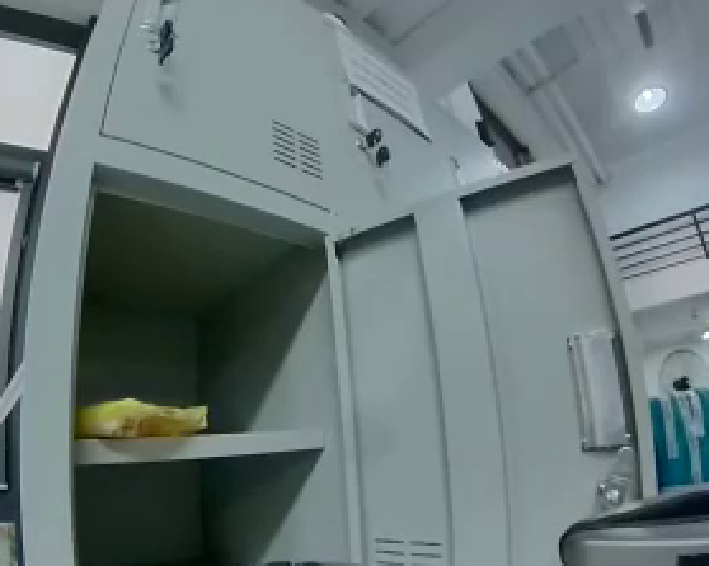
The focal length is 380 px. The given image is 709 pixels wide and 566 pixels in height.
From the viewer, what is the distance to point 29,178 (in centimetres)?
79.7

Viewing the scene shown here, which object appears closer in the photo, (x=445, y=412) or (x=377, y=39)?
(x=445, y=412)

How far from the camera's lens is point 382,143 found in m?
0.595

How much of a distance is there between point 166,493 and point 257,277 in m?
0.396

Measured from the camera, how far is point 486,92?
15.217 feet

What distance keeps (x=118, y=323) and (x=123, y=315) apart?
1.7 cm

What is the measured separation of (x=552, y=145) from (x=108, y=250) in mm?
6173

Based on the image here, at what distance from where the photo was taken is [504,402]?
0.994 ft

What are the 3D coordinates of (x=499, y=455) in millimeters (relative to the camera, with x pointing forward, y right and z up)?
(276, 117, -129)

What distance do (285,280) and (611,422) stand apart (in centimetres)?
38.4

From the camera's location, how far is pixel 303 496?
0.387m

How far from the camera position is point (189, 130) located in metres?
0.339

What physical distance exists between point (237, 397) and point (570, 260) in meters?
0.458

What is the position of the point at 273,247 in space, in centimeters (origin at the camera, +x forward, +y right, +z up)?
(45.4, -9.5, 4.4)

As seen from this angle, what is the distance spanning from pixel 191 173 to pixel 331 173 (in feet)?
0.615

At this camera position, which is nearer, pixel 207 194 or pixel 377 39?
pixel 207 194

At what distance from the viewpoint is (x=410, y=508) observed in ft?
0.989

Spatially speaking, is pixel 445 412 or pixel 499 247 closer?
pixel 445 412

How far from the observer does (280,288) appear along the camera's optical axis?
50.1 cm

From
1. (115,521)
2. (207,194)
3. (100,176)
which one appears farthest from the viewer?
(115,521)

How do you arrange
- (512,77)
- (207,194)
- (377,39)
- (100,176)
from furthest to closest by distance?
(512,77) > (377,39) > (207,194) > (100,176)

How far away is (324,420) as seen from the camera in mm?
394

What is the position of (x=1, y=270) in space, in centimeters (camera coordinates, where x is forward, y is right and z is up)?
(69.4, -82.0, 7.8)
